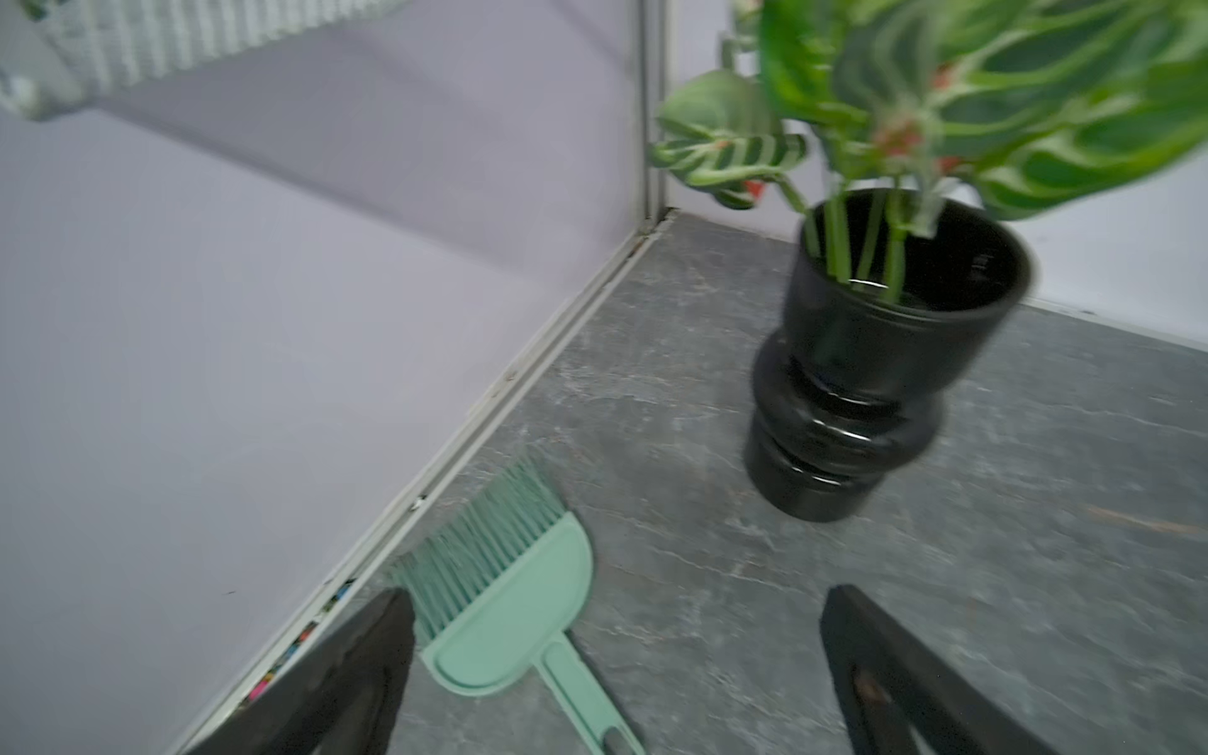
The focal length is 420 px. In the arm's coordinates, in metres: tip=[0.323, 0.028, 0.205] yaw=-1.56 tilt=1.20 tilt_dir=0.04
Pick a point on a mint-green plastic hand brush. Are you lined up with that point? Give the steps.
Mint-green plastic hand brush: pixel (517, 602)
Where the gripper would land if lowered straight down: (631, 710)
Gap right in the picture ~ -0.070 m
Gap up in the picture ~ 0.053 m
Picture right, in the arm's axes = (cos(yaw), sin(yaw)) = (cos(-1.56), sin(-1.56)) = (0.011, -1.000)
Picture up, in the arm's axes = (-sin(yaw), cos(yaw)) = (1.000, 0.011)
Move = gap right * picture right + gap up * picture up = -0.070 * (0.011, -1.000) + 0.053 * (1.000, 0.011) = (0.052, 0.071) m
Target = tip + move = (0.323, 0.028) + (0.052, 0.071) = (0.375, 0.099) m
Length of the move = sqrt(0.052**2 + 0.071**2) = 0.088 m
Lined up (within 0.02 m)? 0.088 >= 0.02, so no
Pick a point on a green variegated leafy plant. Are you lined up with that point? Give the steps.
Green variegated leafy plant: pixel (979, 99)
Where the gripper would land if lowered straight down: (631, 710)
Gap right in the picture ~ 0.084 m
Gap up in the picture ~ 0.076 m
Picture right, in the arm's axes = (cos(yaw), sin(yaw)) = (cos(-1.56), sin(-1.56)) = (0.011, -1.000)
Picture up, in the arm's axes = (-sin(yaw), cos(yaw)) = (1.000, 0.011)
Move = gap right * picture right + gap up * picture up = 0.084 * (0.011, -1.000) + 0.076 * (1.000, 0.011) = (0.077, -0.083) m
Target = tip + move = (0.323, 0.028) + (0.077, -0.083) = (0.400, -0.055) m
Length of the move = sqrt(0.077**2 + (-0.083)**2) = 0.113 m
Lined up (within 0.02 m)? 0.113 >= 0.02, so no
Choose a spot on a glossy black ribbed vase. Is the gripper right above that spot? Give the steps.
Glossy black ribbed vase: pixel (863, 391)
Where the gripper would land if lowered straight down: (631, 710)
Gap right in the picture ~ 0.122 m
Gap up in the picture ~ 0.109 m
Picture right, in the arm's axes = (cos(yaw), sin(yaw)) = (cos(-1.56), sin(-1.56)) = (0.011, -1.000)
Picture up, in the arm's axes = (-sin(yaw), cos(yaw)) = (1.000, 0.011)
Move = gap right * picture right + gap up * picture up = 0.122 * (0.011, -1.000) + 0.109 * (1.000, 0.011) = (0.110, -0.121) m
Target = tip + move = (0.323, 0.028) + (0.110, -0.121) = (0.433, -0.093) m
Length of the move = sqrt(0.110**2 + (-0.121)**2) = 0.164 m
Lined up (within 0.02 m)? 0.164 >= 0.02, so no
